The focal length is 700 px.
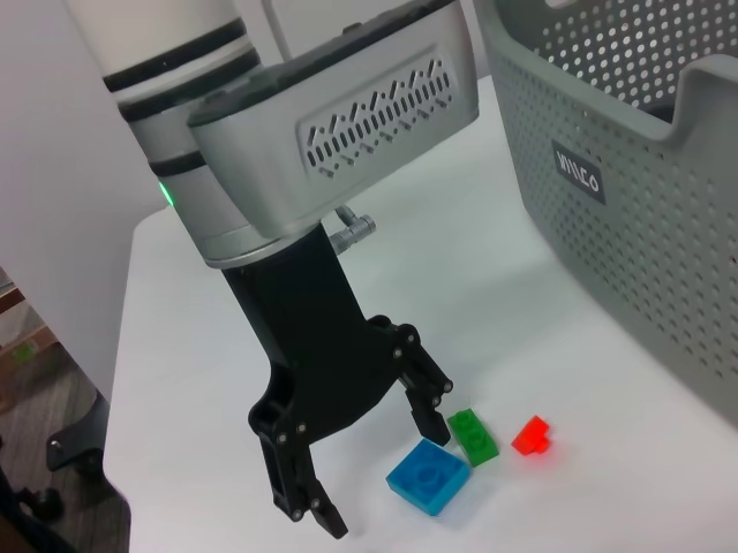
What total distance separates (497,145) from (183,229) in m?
0.330

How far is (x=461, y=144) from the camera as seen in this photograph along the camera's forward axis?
0.672m

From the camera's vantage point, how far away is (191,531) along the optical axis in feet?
1.325

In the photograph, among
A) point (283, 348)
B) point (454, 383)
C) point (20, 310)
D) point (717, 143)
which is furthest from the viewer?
point (20, 310)

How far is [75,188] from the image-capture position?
0.755m

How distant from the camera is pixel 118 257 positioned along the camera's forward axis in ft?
2.658

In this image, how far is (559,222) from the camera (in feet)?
1.446

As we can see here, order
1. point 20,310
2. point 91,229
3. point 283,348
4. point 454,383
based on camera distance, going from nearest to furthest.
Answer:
point 283,348, point 454,383, point 91,229, point 20,310

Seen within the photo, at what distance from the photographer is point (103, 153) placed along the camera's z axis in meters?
0.740

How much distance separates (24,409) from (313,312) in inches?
71.44

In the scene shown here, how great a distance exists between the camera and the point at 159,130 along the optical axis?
0.263 metres

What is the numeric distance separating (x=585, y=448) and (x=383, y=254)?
0.253m

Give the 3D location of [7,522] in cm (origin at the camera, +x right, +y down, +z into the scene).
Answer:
(-54.8, 36.0, 104.6)

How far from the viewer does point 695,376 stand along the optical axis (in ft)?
1.140

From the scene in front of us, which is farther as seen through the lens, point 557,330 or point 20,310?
point 20,310

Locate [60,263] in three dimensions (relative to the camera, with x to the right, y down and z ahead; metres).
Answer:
(-0.357, -0.020, 0.798)

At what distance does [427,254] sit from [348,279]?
65mm

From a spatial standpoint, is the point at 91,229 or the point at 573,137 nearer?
the point at 573,137

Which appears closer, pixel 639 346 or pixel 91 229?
pixel 639 346

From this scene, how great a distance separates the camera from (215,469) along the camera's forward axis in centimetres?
43.7

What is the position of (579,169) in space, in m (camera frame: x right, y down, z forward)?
(0.107, -0.058, 0.368)

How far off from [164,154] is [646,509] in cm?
26.2

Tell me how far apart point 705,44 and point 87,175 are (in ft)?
1.970
